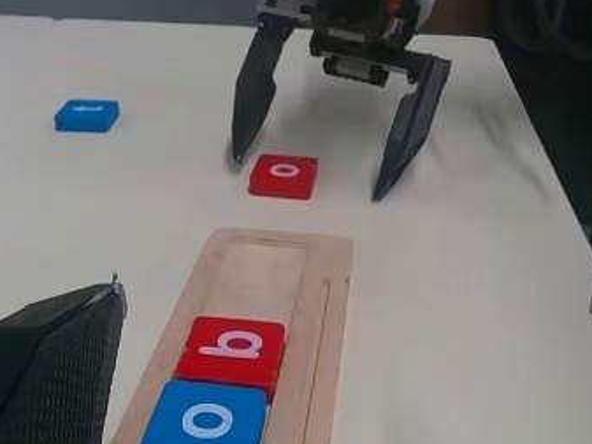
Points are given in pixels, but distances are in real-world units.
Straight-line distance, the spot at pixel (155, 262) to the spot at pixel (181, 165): 10 centimetres.
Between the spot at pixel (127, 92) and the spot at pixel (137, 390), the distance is 30 centimetres.
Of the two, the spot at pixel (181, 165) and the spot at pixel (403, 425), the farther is the spot at pixel (181, 165).
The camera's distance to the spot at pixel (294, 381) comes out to 22 centimetres.
